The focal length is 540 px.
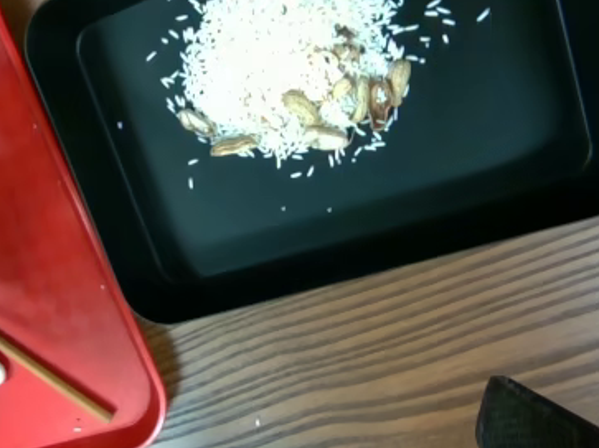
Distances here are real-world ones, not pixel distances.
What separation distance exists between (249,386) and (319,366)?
47 mm

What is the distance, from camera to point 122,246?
305 millimetres

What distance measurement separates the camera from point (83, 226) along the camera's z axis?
321 millimetres

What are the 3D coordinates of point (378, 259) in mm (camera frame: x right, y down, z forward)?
(42, 19, 301)

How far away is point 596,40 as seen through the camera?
0.27 meters

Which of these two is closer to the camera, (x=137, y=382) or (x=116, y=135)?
(x=116, y=135)

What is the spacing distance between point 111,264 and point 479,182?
0.21m

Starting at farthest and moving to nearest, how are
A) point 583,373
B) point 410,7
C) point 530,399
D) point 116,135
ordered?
1. point 583,373
2. point 116,135
3. point 410,7
4. point 530,399

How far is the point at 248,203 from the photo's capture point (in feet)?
1.02

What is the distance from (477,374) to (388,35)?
0.20m

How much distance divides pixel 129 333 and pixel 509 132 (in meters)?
0.25

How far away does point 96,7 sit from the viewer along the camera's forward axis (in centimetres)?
27.7

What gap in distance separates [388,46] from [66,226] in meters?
0.22

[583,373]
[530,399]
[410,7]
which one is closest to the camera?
[530,399]

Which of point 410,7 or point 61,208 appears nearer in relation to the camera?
point 410,7

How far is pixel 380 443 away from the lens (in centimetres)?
35.2

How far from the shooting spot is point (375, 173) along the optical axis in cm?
30.2

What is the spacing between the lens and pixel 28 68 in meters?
0.26

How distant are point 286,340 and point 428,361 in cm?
8.4

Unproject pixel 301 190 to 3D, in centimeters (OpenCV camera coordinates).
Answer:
(0.0, -1.9, 30.7)

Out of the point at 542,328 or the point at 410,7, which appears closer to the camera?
the point at 410,7

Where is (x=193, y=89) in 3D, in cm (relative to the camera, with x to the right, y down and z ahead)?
(-5.9, -7.6, 29.4)

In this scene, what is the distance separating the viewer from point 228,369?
34.5cm
